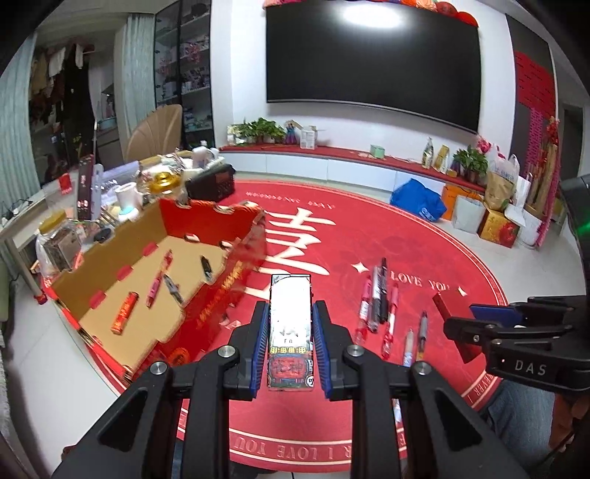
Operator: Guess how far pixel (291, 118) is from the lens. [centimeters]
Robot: 185.1
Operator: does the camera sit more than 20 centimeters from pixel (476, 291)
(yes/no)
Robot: yes
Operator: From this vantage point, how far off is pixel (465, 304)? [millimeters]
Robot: 155
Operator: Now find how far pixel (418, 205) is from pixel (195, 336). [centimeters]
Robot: 157.9
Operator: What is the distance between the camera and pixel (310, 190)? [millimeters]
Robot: 647
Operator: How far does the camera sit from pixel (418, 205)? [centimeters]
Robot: 136.9
